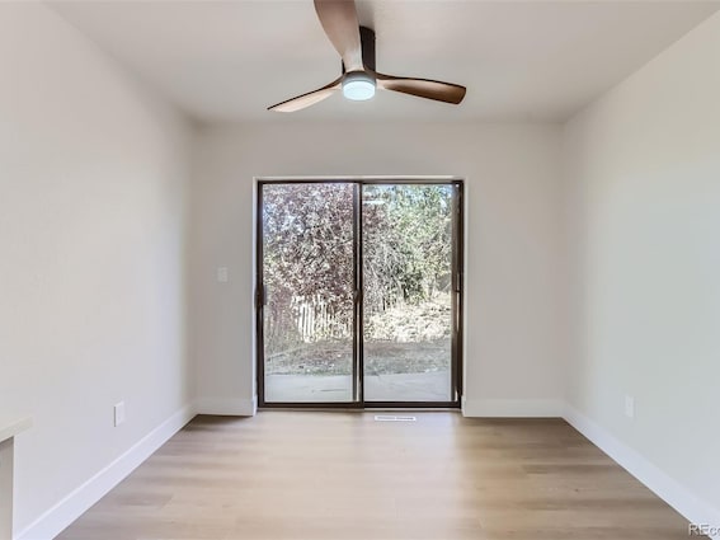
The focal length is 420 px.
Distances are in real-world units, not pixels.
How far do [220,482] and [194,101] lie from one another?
239 centimetres

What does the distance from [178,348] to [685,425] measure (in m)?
3.09

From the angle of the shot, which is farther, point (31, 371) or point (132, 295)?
point (132, 295)

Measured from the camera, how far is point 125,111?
2407 millimetres

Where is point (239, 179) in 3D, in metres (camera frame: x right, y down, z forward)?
(-0.96, -0.72, 3.39)

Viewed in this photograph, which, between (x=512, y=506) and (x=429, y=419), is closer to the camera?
(x=512, y=506)

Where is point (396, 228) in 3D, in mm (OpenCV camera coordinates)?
(304, -347, 3489)

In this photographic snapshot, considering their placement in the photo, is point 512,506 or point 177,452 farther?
point 177,452

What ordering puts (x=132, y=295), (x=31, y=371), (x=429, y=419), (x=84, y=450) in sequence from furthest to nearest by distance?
(x=429, y=419) > (x=132, y=295) > (x=84, y=450) > (x=31, y=371)

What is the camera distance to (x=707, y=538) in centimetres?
185

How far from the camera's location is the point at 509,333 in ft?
11.0

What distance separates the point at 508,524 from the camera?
1941 millimetres

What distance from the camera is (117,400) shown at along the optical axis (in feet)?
7.65

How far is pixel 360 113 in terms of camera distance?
3115 mm

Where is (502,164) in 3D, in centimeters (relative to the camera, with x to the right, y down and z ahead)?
(113, -84, 335)

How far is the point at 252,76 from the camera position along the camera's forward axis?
8.13ft

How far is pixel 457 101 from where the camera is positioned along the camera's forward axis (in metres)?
2.21

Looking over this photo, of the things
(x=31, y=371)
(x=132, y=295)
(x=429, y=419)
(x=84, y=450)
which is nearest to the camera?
(x=31, y=371)

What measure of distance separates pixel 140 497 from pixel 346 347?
1751 mm

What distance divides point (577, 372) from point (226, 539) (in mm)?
2567

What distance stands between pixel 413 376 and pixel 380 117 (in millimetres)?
2092

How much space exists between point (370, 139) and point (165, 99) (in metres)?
1.47

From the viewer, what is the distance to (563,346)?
333cm
